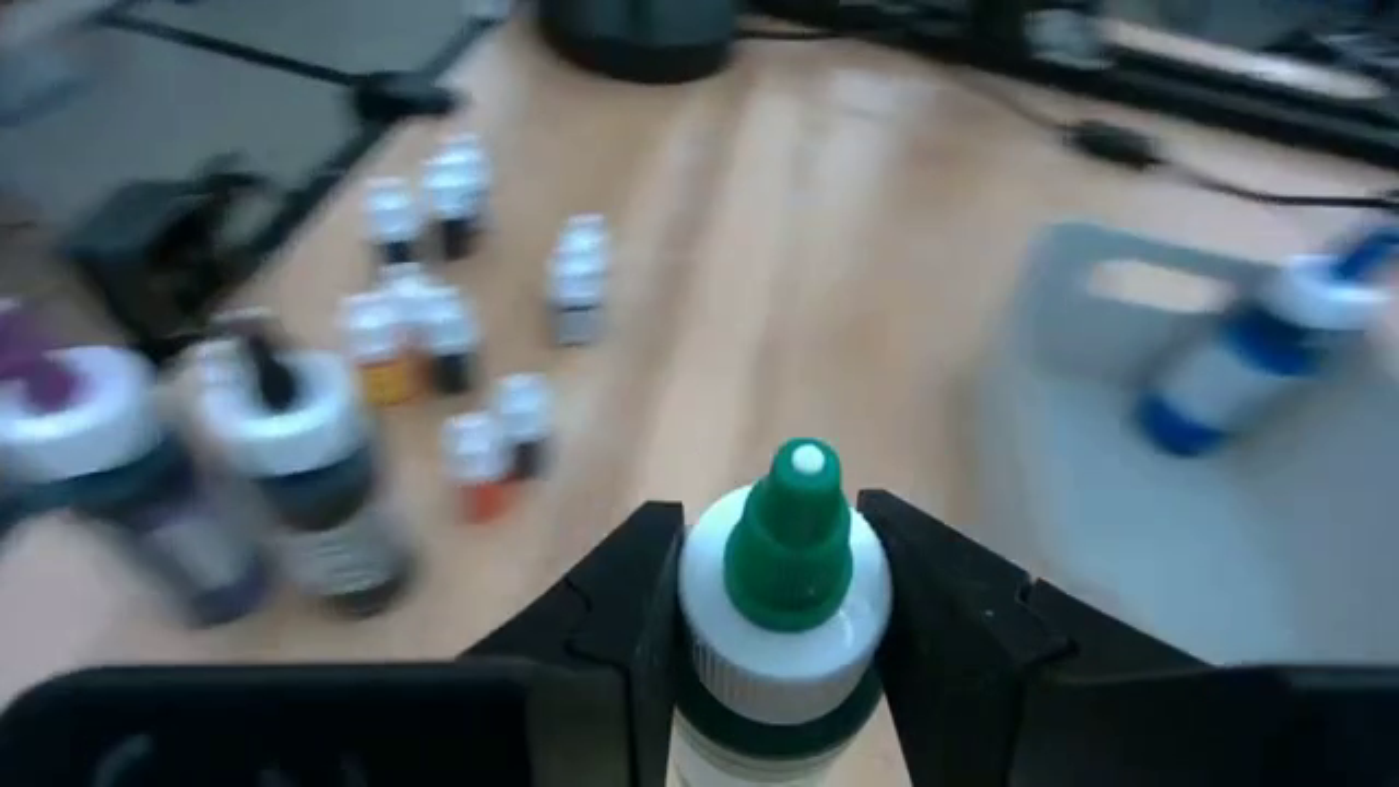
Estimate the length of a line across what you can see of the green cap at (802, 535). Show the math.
Actual span ≈ 1.3 cm
Endpoints: (731, 535), (849, 535)
Apparent span = 849 - 731 = 118 px
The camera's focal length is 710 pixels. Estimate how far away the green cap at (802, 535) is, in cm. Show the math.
Depth = focal length * actual span / apparent span = 710 * 1.3 / 118 = 7.8 cm
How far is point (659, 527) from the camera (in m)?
0.09
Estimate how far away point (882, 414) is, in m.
0.32
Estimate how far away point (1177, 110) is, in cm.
55.0
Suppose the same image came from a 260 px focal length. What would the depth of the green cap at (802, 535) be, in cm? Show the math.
Depth = focal length * actual span / apparent span = 260 * 1.3 / 118 = 2.9 cm
